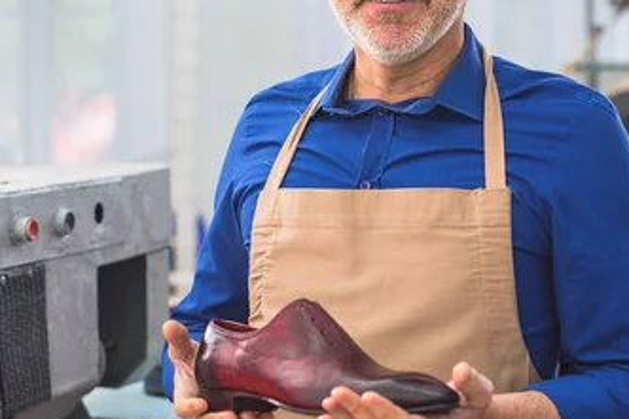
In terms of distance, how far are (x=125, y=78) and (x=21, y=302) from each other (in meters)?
3.61

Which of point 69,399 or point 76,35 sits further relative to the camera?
point 76,35

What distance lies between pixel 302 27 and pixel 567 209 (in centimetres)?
374

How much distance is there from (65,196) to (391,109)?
1.48 ft

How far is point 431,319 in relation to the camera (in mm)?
1180

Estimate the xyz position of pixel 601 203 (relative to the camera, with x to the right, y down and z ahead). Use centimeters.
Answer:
(24, 0, 117)

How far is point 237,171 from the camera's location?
134 cm

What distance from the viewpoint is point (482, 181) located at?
3.94 ft

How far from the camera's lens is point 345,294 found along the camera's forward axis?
47.6 inches

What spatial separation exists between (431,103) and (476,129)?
0.05 meters

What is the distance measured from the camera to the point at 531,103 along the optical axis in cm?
123

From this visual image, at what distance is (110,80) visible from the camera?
5040 mm

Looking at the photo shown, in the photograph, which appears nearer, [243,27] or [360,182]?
[360,182]

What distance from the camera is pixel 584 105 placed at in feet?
3.96

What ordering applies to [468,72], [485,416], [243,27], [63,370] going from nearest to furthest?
[485,416] < [468,72] < [63,370] < [243,27]

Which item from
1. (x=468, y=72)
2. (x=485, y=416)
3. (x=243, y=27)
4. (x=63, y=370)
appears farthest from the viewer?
(x=243, y=27)

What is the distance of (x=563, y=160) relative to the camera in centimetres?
119

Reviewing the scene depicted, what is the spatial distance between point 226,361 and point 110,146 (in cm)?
399

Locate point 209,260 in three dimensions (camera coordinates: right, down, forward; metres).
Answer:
(-0.10, 0.05, 1.36)

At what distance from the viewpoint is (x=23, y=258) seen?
1456mm

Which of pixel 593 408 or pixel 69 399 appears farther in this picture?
pixel 69 399

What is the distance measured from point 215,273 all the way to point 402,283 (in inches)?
9.2

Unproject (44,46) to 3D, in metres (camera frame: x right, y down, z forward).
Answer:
(-0.97, -0.59, 5.13)
